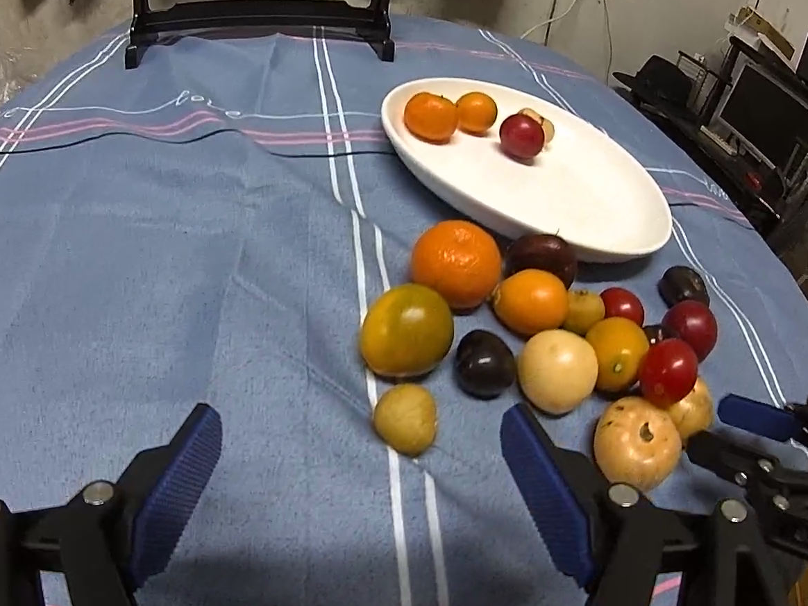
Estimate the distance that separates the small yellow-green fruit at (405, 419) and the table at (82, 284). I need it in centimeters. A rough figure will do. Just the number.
18

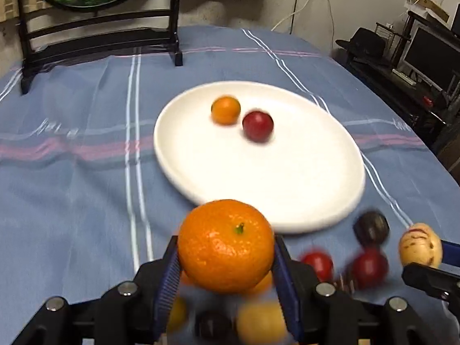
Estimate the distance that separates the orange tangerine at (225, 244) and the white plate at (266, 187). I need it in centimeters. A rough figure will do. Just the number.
18

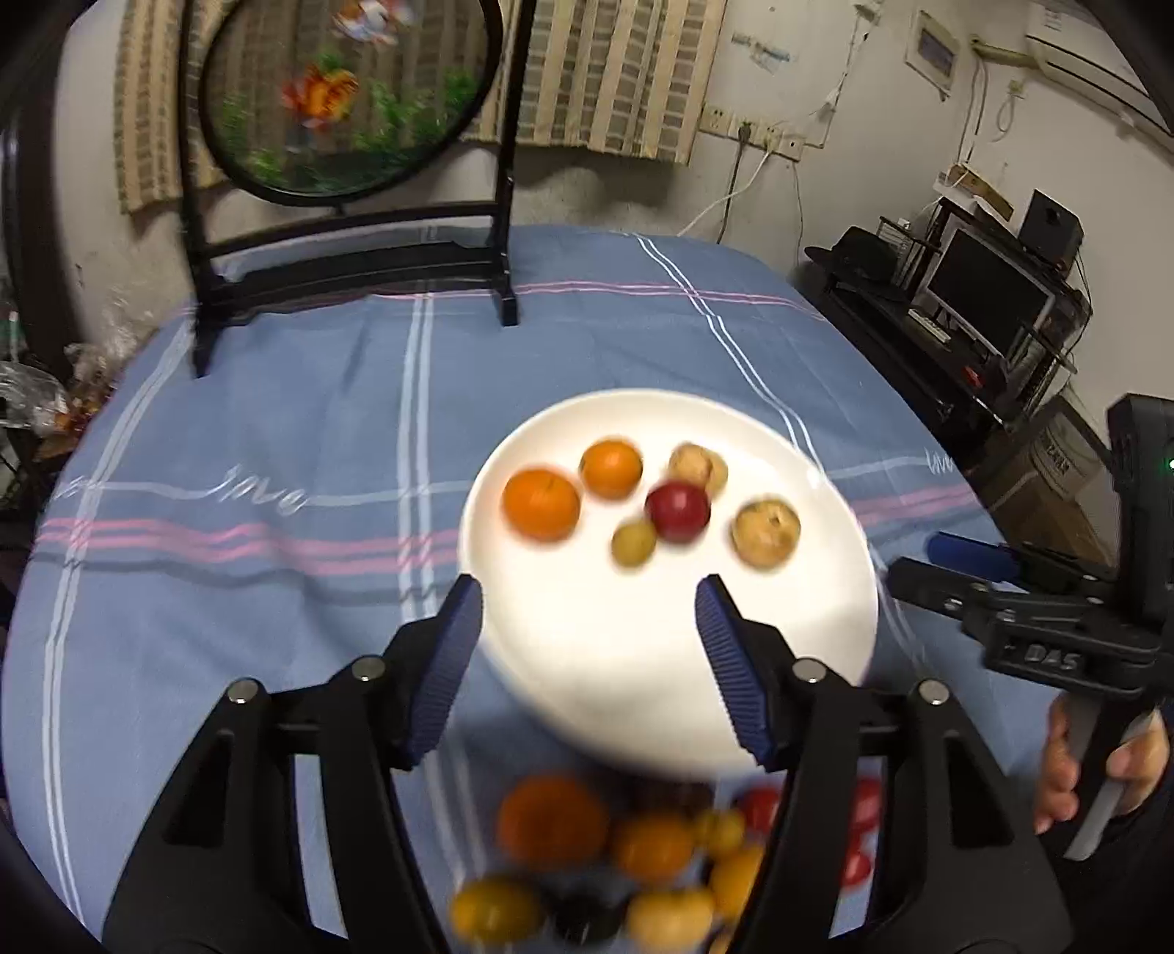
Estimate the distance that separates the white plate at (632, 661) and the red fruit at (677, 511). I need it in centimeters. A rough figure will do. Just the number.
9

